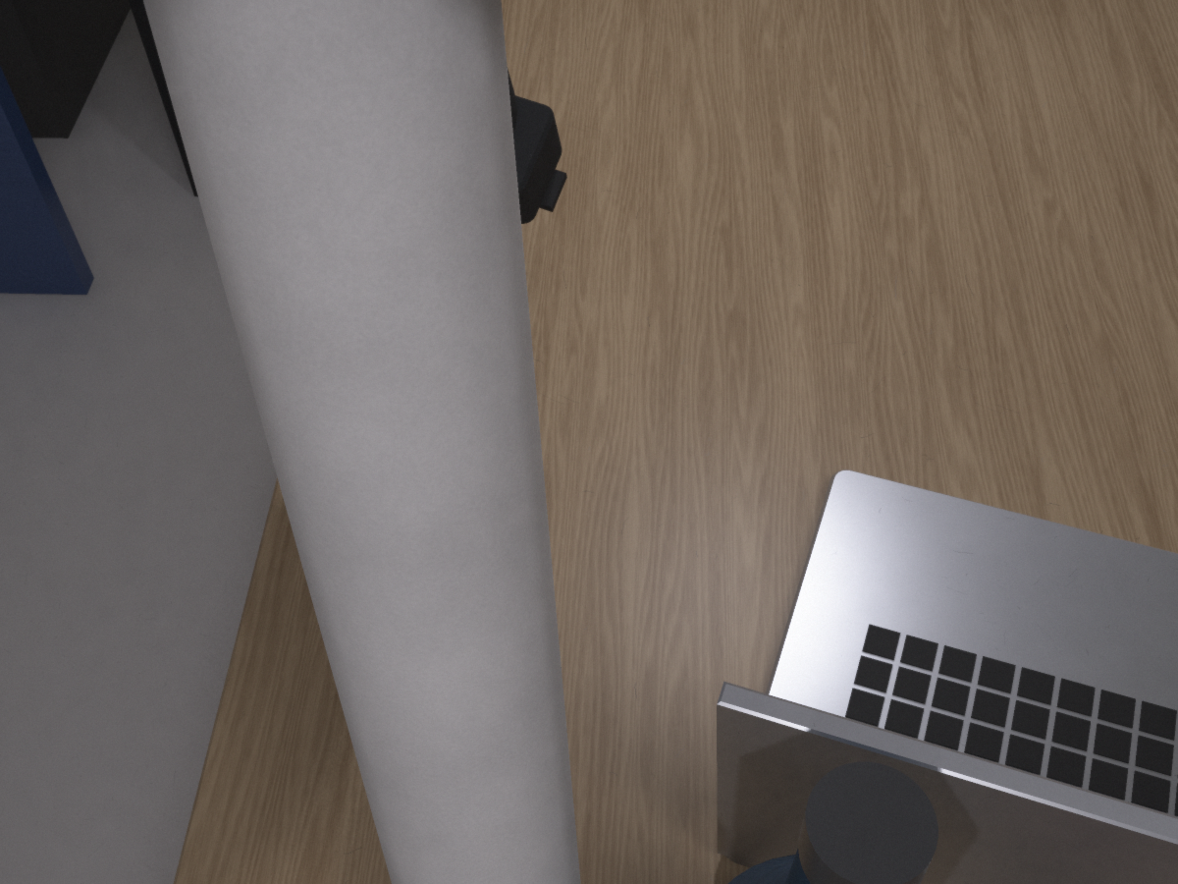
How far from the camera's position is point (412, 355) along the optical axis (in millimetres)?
197

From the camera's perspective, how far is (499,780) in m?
0.276

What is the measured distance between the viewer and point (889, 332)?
80.7cm

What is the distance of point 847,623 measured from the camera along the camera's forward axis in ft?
2.180

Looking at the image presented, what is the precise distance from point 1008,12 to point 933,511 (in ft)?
1.651

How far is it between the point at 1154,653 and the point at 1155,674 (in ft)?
0.039

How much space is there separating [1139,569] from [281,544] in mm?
456

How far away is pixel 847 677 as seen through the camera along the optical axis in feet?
2.117

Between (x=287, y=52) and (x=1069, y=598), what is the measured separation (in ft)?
1.952

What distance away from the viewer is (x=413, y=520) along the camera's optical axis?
21.9cm

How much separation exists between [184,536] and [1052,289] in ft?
4.446

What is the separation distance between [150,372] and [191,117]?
197.2 centimetres

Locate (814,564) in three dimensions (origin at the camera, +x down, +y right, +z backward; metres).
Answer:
(0.064, 0.118, -0.687)

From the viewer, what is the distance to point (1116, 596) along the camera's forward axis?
67.0cm

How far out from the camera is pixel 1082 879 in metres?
0.442

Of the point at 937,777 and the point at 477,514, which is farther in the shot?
the point at 937,777

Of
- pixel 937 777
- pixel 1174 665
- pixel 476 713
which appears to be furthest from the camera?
pixel 1174 665

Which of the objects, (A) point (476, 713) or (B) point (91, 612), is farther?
(B) point (91, 612)

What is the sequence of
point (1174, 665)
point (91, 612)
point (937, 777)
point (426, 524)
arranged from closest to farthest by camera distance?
1. point (426, 524)
2. point (937, 777)
3. point (1174, 665)
4. point (91, 612)

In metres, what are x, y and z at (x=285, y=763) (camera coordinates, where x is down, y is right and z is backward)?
(0.156, -0.148, -0.638)

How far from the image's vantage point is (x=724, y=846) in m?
0.578

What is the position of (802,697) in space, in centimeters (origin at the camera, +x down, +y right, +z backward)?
(12.5, 10.4, -63.9)

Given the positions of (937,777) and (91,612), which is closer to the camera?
(937,777)
